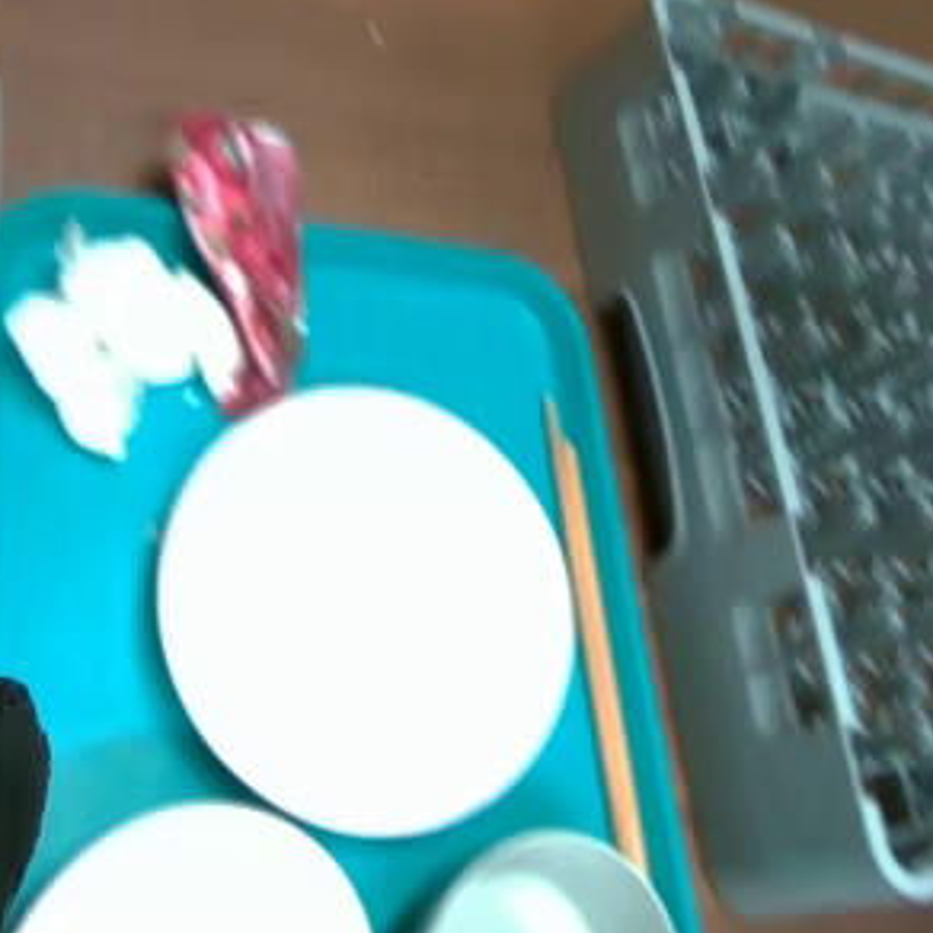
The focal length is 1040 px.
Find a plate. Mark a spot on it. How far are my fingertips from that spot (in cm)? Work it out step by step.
Where the fingertips would meet: at (533, 734), depth ≈ 9.5 cm
Plate: at (365, 621), depth ≈ 45.1 cm
Ahead = object depth − fingertip depth = 45.1 − 9.5 = 35.6 cm
Right of the fingertips ≈ -7.6 cm
Down from the fingertips ≈ 7.7 cm
Total distance = √(ahead² + right² + down²) = √(35.6² + (-7.6)² + 7.7²) = 37.2 cm
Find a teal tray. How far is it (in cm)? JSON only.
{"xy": [445, 321], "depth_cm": 54.1}
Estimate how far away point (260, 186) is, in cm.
47.0
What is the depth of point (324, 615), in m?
0.441
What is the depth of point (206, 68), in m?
0.528
